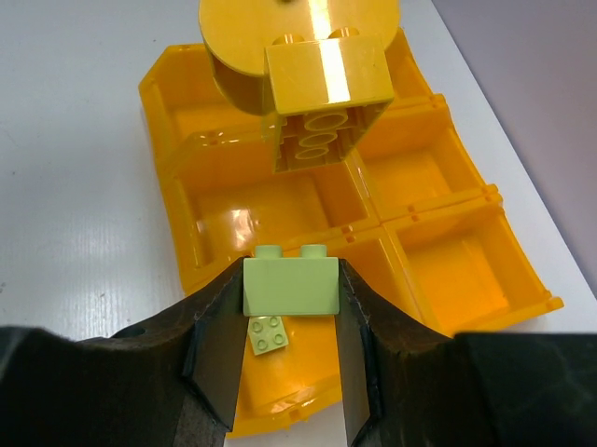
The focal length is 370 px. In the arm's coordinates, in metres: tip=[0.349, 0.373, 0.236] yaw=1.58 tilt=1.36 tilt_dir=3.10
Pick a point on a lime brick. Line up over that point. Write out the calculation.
Lime brick: at (290, 284)
Where the gripper would land: (292, 266)
Error right in the image ~ -0.002 m
Error up in the image ~ -0.012 m
Image right, in the arm's axes = (cos(yaw), sin(yaw)) = (cos(1.58), sin(1.58)) = (-0.009, 1.000)
Image up, in the arm's axes = (-sin(yaw), cos(yaw)) = (-1.000, -0.009)
Move = error right * image right + error up * image up = -0.002 * (-0.009, 1.000) + (-0.012) * (-1.000, -0.009) = (0.012, -0.002) m
Target = tip + move = (0.349, 0.373) + (0.012, -0.002) = (0.361, 0.371) m
Length of the move = sqrt(0.012**2 + (-0.002)**2) = 0.012 m
Already lined up (within 0.02 m)? 0.012 < 0.02, so yes
